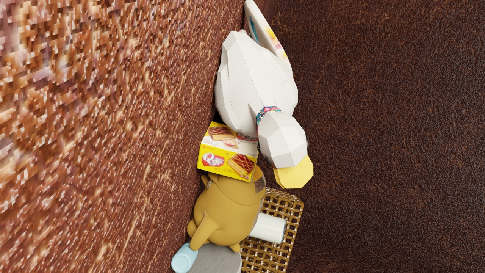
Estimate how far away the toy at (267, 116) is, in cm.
57.5
